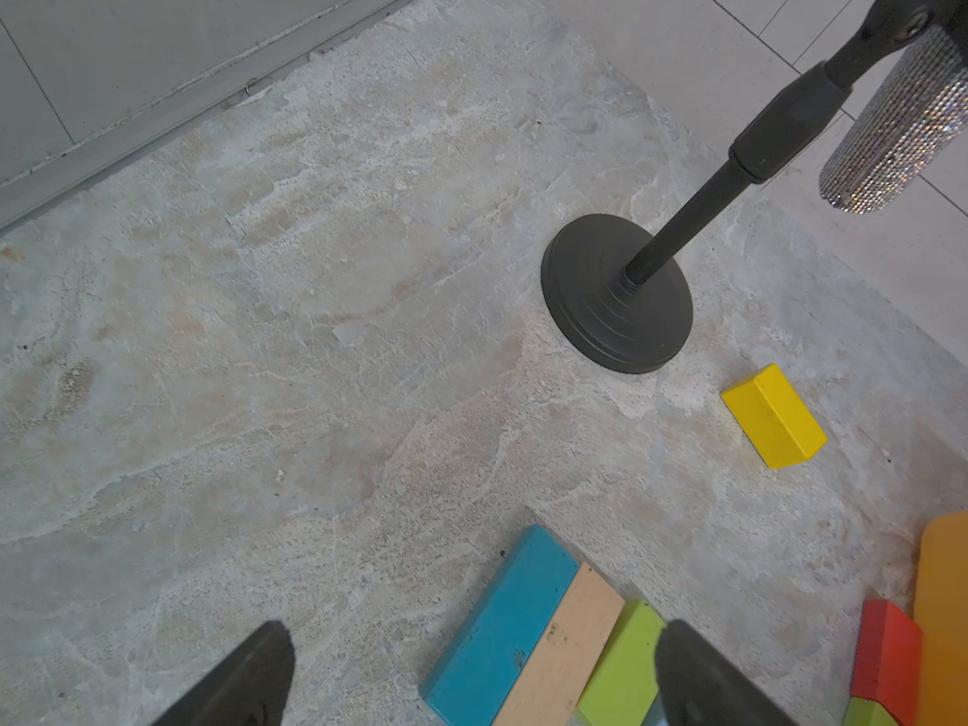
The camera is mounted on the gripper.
Input: I want to know the distance between the gripper fingertips and the red block at 885,652.
A: 301 millimetres B: 599 millimetres C: 1194 millimetres D: 2381 millimetres
Output: A
